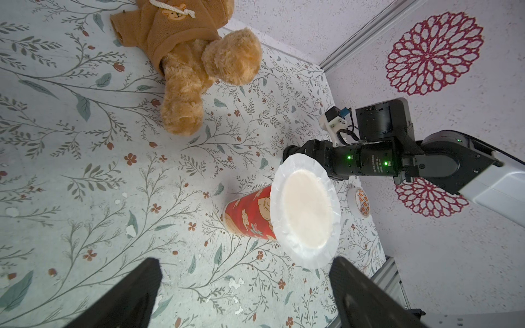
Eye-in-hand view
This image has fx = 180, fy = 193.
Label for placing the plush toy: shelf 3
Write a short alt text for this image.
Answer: Robot arm above a floral tablecloth with a plush toy and a red container.
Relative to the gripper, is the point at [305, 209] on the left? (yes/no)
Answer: No.
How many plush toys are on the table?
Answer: There is one plush toy.
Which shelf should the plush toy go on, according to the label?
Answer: Shelf 3
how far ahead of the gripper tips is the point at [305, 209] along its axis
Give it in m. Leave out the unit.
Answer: 0.104
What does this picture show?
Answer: A black and white robot arm with green lights reaches over a table with a leafy floral cover, where a red patterned cup-like object with a white round top stands near a brown plush toy.
